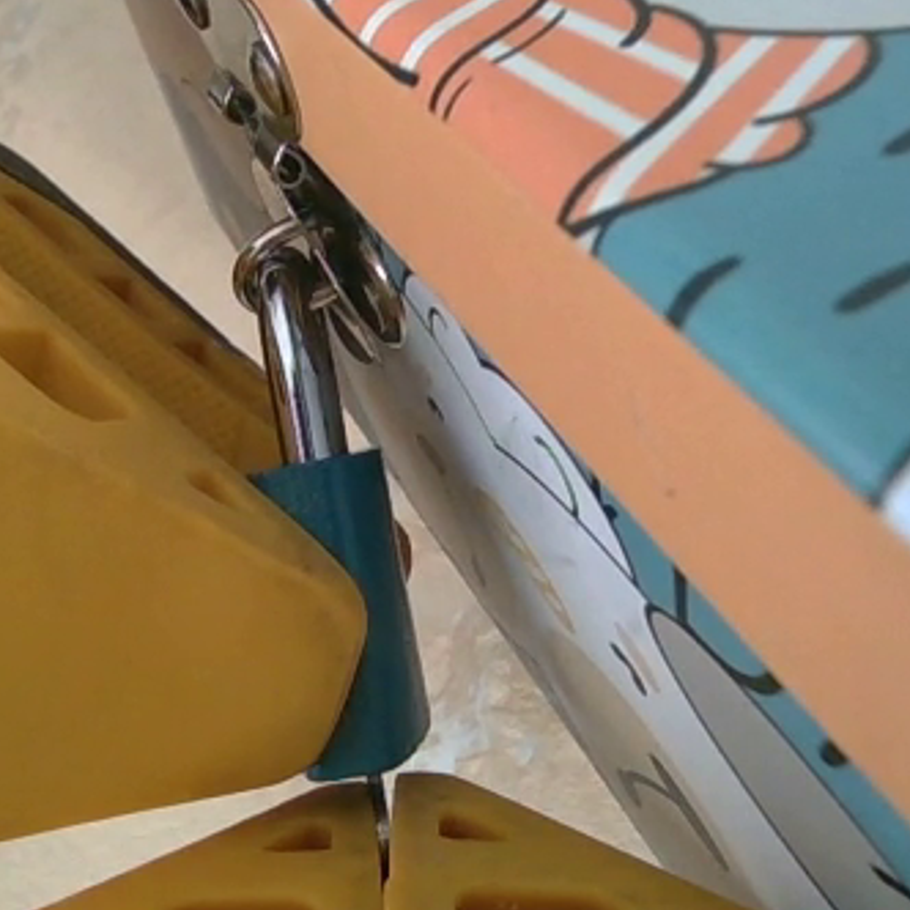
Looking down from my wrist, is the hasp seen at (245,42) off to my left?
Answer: yes
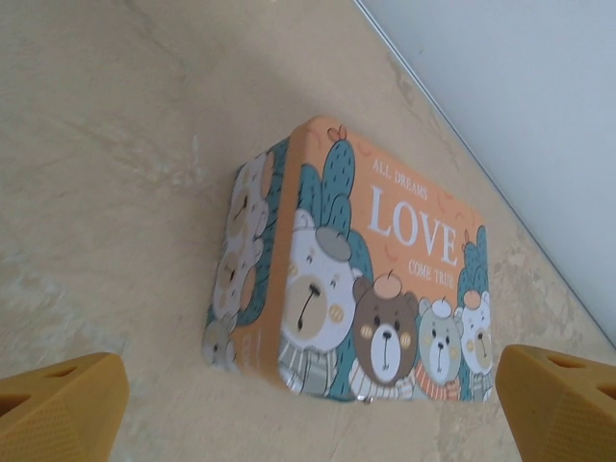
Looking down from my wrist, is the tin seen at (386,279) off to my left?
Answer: no
